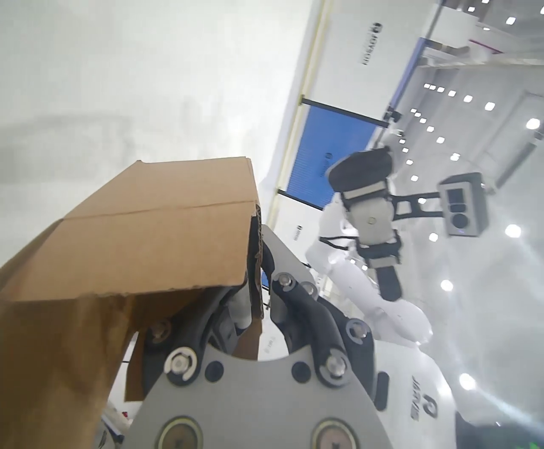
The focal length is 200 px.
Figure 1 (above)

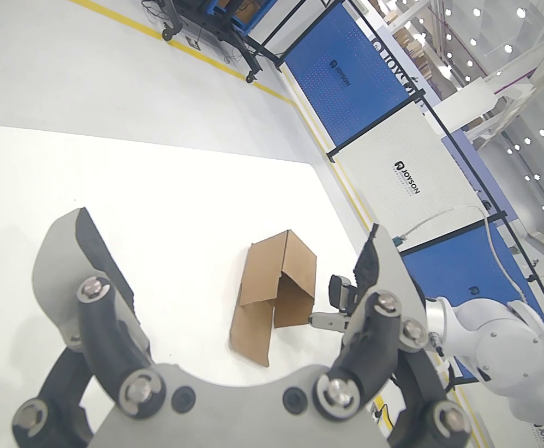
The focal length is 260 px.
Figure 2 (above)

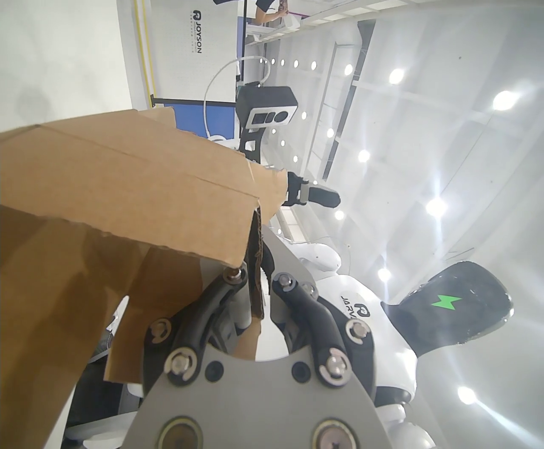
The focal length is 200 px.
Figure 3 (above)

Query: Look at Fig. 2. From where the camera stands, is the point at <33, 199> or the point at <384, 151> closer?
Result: point at <33, 199>
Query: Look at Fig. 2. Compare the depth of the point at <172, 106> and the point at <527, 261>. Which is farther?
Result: point at <527, 261>
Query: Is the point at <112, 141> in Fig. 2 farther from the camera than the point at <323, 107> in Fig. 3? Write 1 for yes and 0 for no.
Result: 0
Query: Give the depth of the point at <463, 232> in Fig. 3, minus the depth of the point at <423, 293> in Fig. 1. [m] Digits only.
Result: -1.04
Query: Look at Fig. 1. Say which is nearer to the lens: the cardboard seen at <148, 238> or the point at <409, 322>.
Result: cardboard seen at <148, 238>
